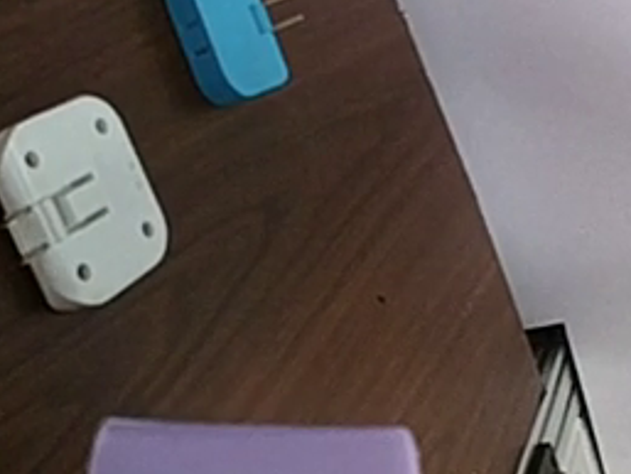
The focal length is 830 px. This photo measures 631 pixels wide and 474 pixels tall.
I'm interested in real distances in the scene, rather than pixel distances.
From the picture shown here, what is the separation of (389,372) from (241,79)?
18.3 centimetres

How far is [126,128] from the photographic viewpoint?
1.026 ft

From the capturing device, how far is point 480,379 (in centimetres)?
55.1

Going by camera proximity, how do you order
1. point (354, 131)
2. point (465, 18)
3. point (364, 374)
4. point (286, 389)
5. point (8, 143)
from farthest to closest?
point (465, 18) > point (354, 131) > point (364, 374) > point (286, 389) > point (8, 143)

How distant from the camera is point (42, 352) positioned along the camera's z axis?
257 mm

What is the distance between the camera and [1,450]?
0.235 m

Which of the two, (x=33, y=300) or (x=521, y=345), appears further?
(x=521, y=345)

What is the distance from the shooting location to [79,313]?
0.901ft

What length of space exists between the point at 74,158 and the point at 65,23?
64mm

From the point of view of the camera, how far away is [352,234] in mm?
442

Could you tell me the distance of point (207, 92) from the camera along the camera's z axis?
35.5cm

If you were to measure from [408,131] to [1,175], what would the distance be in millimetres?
335

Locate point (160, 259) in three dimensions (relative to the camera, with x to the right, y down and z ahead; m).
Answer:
(-0.059, 0.009, 0.313)

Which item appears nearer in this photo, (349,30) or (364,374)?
(364,374)

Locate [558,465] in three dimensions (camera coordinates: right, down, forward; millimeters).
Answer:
(194, 182, 624)

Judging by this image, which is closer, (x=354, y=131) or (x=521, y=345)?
(x=354, y=131)

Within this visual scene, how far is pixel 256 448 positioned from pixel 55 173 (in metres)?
0.199

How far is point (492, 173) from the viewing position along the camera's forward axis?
0.657 meters

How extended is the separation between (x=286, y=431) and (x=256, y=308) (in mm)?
280

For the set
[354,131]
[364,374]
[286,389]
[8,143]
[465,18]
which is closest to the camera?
[8,143]

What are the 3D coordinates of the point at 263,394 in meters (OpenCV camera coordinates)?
(-0.022, 0.068, 0.351)

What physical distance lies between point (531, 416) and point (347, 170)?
0.941ft

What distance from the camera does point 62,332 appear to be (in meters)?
0.266
